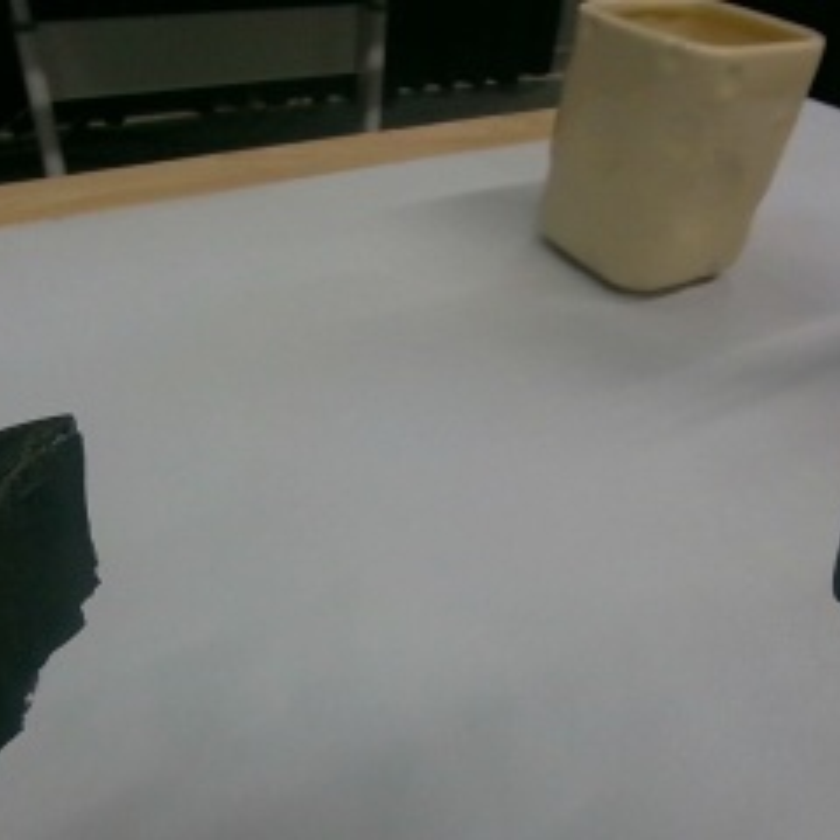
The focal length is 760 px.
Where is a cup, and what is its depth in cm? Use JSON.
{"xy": [694, 68], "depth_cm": 28.9}
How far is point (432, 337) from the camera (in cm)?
32.1
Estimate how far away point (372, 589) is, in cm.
22.0
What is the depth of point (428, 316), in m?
0.33
